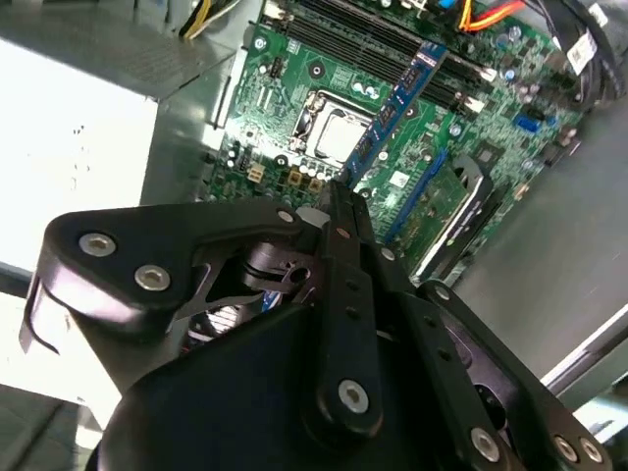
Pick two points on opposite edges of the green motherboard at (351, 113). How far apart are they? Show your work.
True size ≈ 24.3 cm
Endpoints: (241, 77), (537, 174)
Size in pixels = √((537 - 241)² + (174 - 77)²) = 311 px
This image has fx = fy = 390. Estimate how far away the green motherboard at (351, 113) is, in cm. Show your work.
Distance = focal length × true size / size in pixels = 390 × 24.3 / 311 = 30.5 cm
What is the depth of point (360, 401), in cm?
6.5
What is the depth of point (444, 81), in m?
0.275
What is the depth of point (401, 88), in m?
0.170
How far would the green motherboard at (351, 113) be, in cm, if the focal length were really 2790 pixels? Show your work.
Distance = focal length × true size / size in pixels = 2790 × 24.3 / 311 = 218.0 cm
